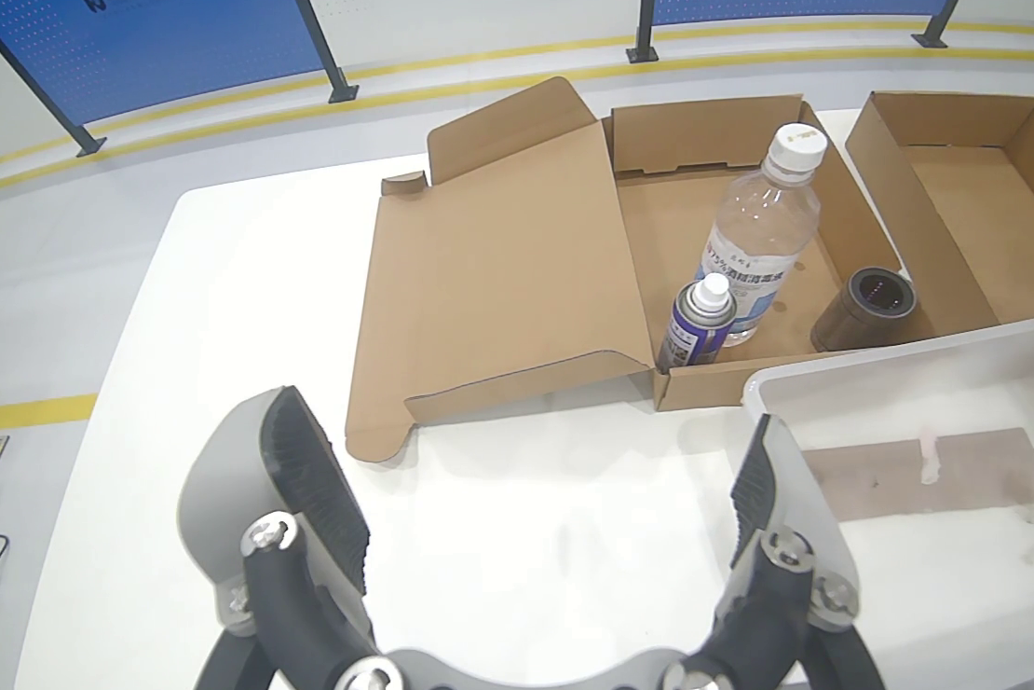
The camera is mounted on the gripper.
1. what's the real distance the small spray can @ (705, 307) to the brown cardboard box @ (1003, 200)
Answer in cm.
Around 46.2 cm, point to point.
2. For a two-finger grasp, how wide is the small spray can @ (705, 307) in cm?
That'd be about 4.0 cm.
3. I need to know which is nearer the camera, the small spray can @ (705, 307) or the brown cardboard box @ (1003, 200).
Looks like the small spray can.
